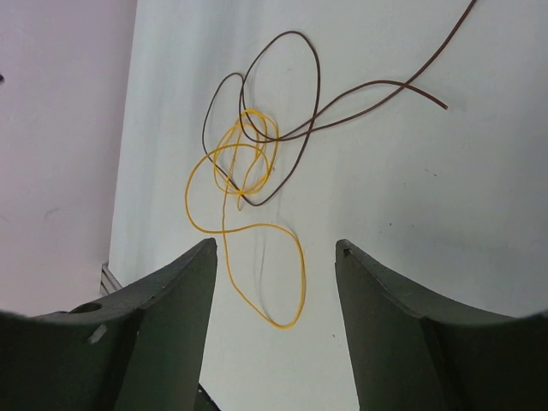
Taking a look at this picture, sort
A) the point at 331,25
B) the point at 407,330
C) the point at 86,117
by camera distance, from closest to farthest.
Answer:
1. the point at 407,330
2. the point at 331,25
3. the point at 86,117

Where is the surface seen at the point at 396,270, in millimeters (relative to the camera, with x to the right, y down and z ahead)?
(70, 37, 195)

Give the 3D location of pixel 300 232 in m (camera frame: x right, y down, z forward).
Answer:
(0.018, 0.019, 0.262)

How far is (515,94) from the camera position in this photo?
15.4cm

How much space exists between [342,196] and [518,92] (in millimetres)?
113

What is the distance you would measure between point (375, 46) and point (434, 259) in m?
0.14

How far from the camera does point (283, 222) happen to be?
27.9 cm

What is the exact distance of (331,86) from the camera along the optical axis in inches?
9.73

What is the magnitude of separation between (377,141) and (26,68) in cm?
75.6

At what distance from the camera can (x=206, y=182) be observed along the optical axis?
39.5cm

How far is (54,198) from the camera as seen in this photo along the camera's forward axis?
715 mm

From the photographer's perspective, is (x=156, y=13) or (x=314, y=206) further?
(x=156, y=13)

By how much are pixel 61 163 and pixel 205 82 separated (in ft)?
1.58

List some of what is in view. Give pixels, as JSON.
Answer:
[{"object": "black cable", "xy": [377, 83]}]

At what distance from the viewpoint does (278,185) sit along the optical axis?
0.29 metres

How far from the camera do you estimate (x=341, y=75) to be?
24.1 centimetres

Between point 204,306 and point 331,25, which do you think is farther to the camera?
point 331,25

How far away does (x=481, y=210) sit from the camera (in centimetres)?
16.2
